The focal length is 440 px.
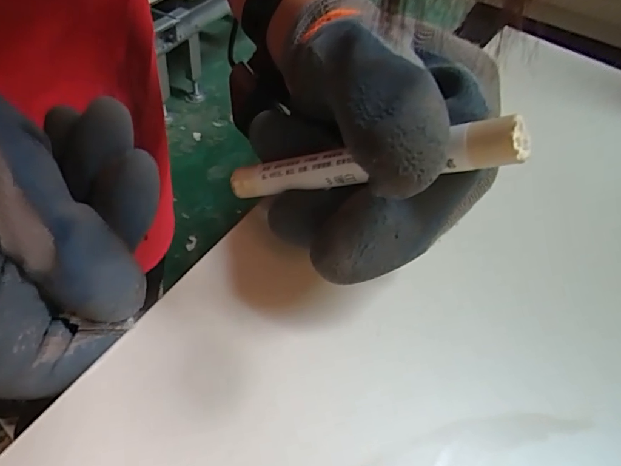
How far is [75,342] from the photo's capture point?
0.138 m

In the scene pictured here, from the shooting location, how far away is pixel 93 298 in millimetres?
134

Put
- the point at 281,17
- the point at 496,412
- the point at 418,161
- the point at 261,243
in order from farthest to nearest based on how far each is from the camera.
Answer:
the point at 496,412, the point at 281,17, the point at 261,243, the point at 418,161

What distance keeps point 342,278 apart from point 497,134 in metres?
0.056

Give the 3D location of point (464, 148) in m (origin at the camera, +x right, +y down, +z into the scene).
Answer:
(0.040, -0.022, 0.118)

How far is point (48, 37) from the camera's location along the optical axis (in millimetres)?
312

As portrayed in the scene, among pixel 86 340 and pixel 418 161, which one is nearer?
pixel 418 161

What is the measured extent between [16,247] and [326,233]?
9.5cm

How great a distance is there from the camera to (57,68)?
32.5 centimetres

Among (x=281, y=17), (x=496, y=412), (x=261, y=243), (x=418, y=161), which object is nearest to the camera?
(x=418, y=161)

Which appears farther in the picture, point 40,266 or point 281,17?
point 281,17

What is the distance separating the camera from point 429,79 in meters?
0.115

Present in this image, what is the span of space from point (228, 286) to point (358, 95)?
82 mm

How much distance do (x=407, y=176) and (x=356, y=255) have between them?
32 millimetres

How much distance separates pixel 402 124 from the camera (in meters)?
0.106

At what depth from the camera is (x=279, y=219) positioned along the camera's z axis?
0.519 ft

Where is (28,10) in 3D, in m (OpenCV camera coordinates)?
(-0.196, -0.155, 0.293)

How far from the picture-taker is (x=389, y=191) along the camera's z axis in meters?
0.112

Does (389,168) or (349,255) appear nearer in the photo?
(389,168)

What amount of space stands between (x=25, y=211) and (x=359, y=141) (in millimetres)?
99

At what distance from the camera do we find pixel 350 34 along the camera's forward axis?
136 mm

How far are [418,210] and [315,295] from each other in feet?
0.169

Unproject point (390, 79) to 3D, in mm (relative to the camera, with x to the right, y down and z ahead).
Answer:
(21, -40, 117)
